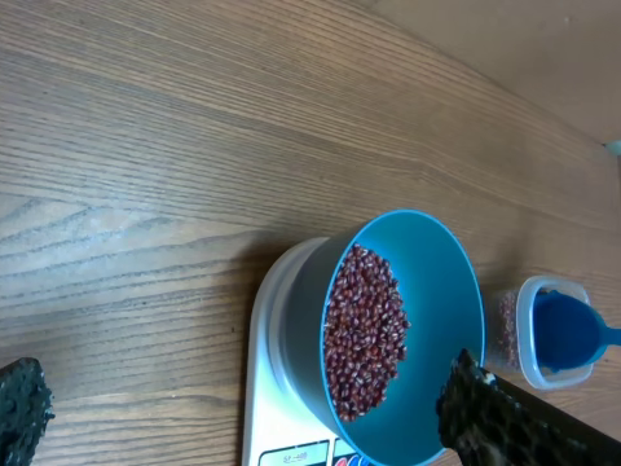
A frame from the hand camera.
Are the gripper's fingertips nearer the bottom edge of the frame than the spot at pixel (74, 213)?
Yes.
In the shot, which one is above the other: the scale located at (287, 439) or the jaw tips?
The jaw tips.
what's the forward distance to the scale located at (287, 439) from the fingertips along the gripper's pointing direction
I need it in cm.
14.2 centimetres.
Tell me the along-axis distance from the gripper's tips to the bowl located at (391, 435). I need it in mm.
134 millimetres.
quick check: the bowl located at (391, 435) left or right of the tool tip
Right.
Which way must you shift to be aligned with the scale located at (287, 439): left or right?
Right.
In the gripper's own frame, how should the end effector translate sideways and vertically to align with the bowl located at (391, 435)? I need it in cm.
9.9 centimetres right, 18.8 centimetres down.
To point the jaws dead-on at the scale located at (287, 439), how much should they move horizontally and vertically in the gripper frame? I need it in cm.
2.6 centimetres right, 20.2 centimetres down.
